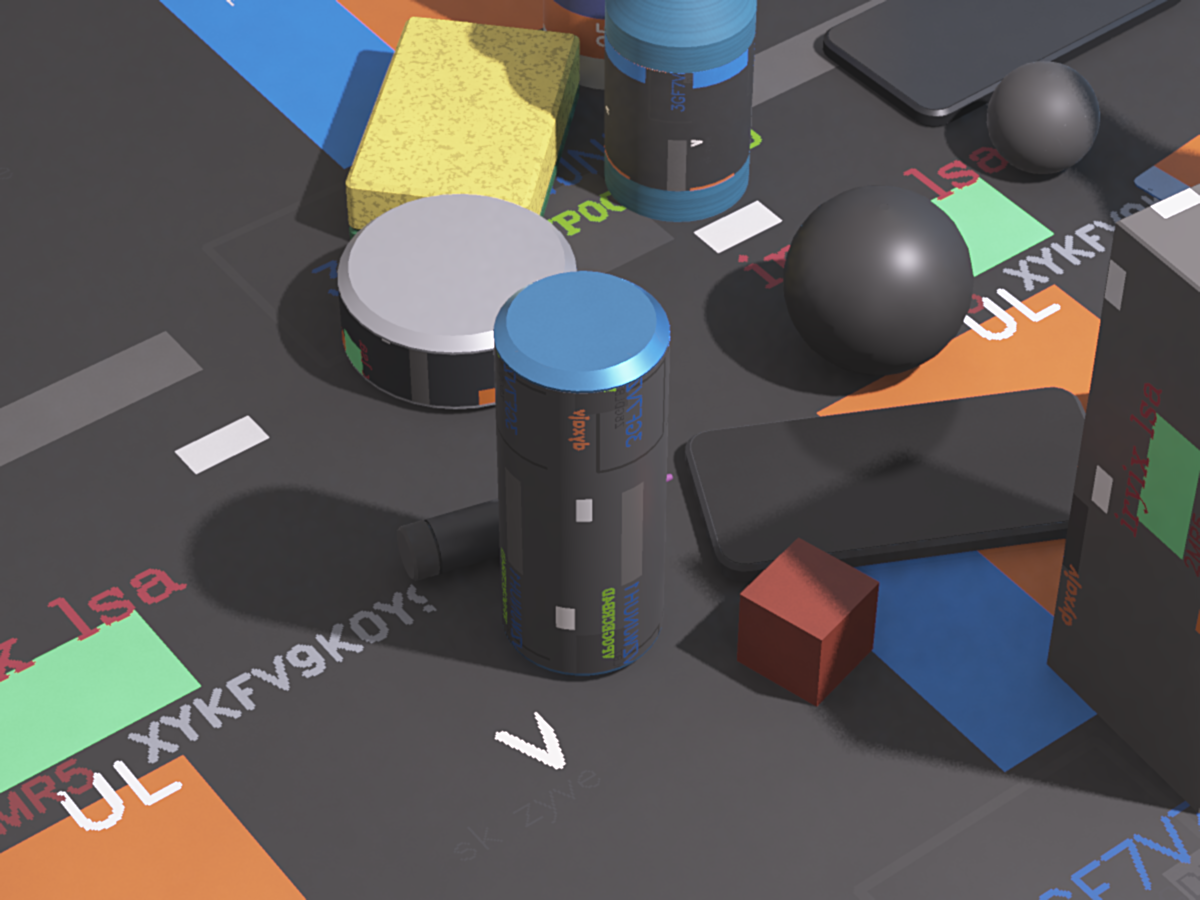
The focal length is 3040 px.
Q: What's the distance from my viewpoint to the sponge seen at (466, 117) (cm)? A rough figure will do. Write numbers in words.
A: one hundred fifteen centimetres
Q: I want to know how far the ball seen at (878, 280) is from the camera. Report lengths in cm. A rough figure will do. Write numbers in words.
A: one hundred four centimetres
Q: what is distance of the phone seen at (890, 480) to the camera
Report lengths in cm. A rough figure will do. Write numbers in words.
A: one hundred four centimetres
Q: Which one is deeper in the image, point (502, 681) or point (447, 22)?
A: point (447, 22)
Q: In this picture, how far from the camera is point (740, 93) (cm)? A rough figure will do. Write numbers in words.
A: one hundred twelve centimetres
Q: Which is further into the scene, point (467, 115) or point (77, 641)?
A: point (467, 115)
